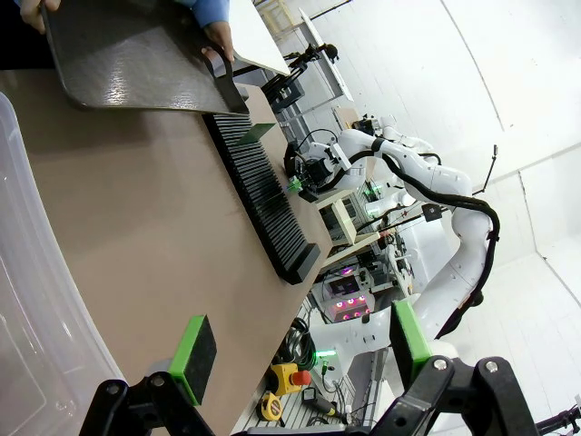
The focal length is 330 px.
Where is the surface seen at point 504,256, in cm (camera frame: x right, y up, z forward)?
(242.6, -38.2, 317.8)

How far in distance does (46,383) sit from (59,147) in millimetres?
278

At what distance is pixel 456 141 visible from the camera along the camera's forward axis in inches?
116.87

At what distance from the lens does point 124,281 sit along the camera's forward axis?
1.223 ft

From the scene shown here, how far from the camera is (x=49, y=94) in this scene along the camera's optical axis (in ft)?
1.088

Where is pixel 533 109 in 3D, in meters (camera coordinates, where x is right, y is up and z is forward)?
(2.509, 1.170, 2.595)

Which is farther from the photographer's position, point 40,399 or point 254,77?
point 254,77

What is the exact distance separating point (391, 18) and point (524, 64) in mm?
1466

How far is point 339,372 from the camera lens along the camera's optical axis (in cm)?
94.9

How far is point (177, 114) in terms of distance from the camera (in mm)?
584

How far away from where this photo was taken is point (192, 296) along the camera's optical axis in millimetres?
469

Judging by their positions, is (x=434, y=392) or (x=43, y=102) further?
(x=43, y=102)

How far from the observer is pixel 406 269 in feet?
9.848

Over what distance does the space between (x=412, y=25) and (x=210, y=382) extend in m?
3.428

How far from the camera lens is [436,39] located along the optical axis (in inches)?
105.84

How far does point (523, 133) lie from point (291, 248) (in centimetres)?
323.7

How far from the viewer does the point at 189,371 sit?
104mm

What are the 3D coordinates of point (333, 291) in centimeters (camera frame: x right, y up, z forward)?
(39.3, -61.9, 293.1)

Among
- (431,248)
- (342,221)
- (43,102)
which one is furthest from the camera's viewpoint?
(431,248)

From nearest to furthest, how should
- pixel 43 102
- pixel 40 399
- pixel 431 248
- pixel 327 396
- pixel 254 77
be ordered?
pixel 40 399
pixel 43 102
pixel 327 396
pixel 254 77
pixel 431 248

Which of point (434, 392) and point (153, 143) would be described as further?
point (153, 143)

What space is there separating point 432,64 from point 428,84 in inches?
8.78

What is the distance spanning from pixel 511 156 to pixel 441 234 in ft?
3.930
